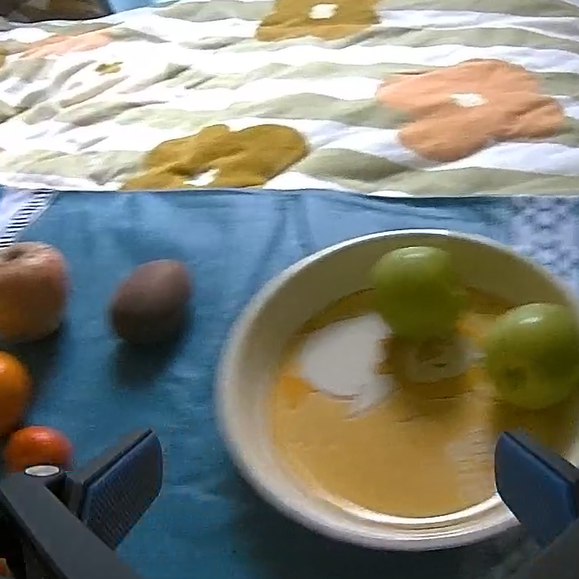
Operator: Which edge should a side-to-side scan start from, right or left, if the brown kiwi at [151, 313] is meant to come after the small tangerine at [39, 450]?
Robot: Left.
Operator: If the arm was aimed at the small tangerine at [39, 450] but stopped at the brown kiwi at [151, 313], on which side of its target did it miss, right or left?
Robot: Right.
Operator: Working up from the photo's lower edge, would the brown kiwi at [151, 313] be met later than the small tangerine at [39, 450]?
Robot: Yes.
